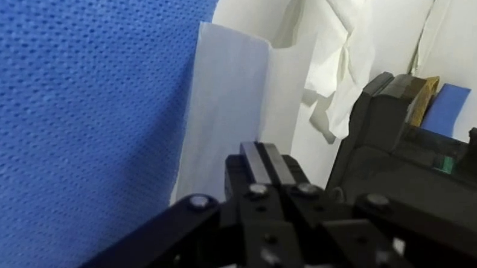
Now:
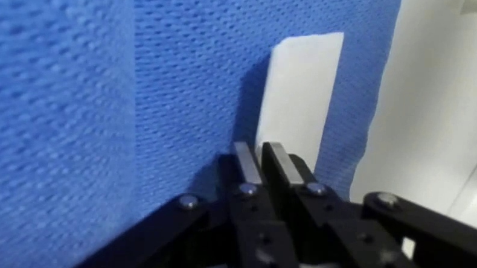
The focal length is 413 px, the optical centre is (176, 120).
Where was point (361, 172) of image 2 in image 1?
hidden
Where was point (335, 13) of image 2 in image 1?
[116, 68]
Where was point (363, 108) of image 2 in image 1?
[162, 176]
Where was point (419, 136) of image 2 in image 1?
hidden
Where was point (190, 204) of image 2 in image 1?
on the gripper
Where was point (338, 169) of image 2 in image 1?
hidden
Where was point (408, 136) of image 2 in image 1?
hidden
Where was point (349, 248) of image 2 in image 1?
on the gripper
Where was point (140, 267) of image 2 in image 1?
on the gripper
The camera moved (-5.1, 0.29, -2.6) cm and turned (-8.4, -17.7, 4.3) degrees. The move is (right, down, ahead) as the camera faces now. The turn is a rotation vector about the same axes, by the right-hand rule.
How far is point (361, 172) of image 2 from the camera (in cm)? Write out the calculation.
Same point in image 1: hidden, so can't triangulate
Depth by eye ≈ 30.9 cm
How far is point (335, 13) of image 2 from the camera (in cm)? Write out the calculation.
Same point in image 1: (116, 68)
Lens distortion: small
Corrected for the turn = (116, 68) rotated by (8.4, 17.7, -4.3) degrees = (239, 4)
Shift in x = 239 - 335 = -96 px
Pixels from centre = 239 - 176 = 63 px
Depth = (focal length · move right - pixels from centre · move ahead) / shift = (413 · (-5.1) - 63 · (-2.6)) / (-96) = (-2106.3 - (-163.8)) / (-96) = -1942.5 / (-96) = 20.2 cm
